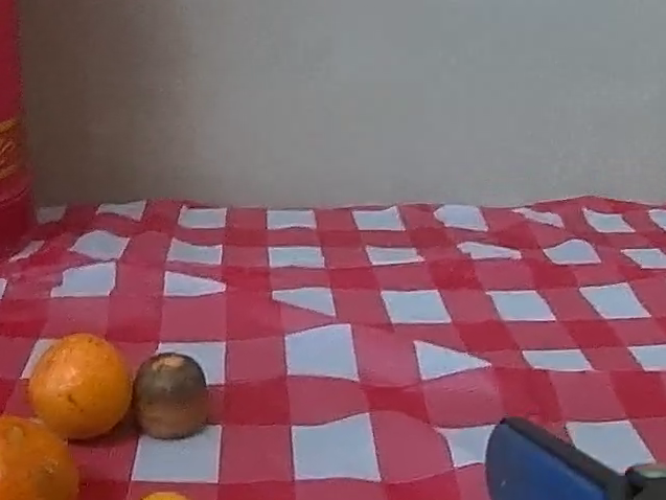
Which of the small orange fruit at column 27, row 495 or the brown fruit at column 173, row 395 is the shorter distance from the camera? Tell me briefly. The small orange fruit is closest.
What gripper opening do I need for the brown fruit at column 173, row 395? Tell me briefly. It measures about 2.7 cm.
